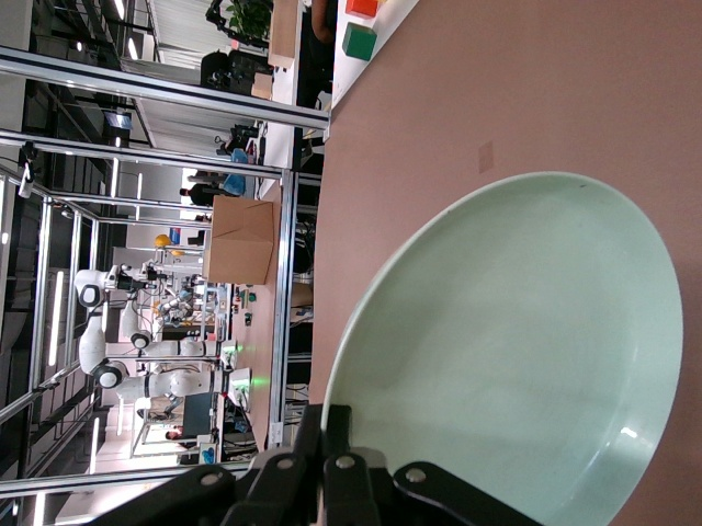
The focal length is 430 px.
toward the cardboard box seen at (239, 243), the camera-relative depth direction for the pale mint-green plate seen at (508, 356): farther
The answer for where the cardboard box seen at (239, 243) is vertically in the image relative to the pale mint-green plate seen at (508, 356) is up.
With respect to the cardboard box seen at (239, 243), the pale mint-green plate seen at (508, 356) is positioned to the right in the frame.
